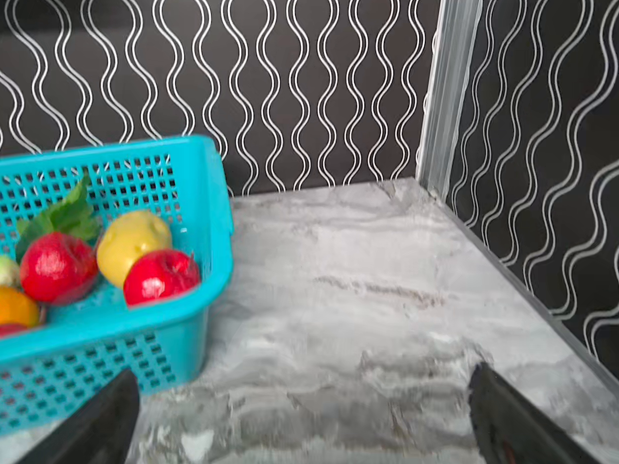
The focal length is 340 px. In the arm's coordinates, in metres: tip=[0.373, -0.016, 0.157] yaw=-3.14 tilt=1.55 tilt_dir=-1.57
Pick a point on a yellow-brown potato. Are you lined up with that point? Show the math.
Yellow-brown potato: pixel (133, 239)
Going straight down, the gripper lands: below the picture
Error right in the picture ~ -0.162 m
Error up in the picture ~ 0.204 m
Picture right, in the arm's axes = (cos(yaw), sin(yaw)) = (cos(-3.14), sin(-3.14)) = (-1.000, -0.002)
Picture up, in the arm's axes = (-sin(yaw), cos(yaw)) = (0.002, -1.000)
Move = error right * picture right + error up * picture up = -0.162 * (-1.000, -0.002) + 0.204 * (0.002, -1.000) = (0.162, -0.204) m
Target = tip + move = (0.373, -0.016) + (0.162, -0.204) = (0.535, -0.220) m
Distance to move = sqrt(0.162**2 + (-0.204)**2) = 0.260 m
Lined up (within 0.02 m)? 0.260 >= 0.02, so no
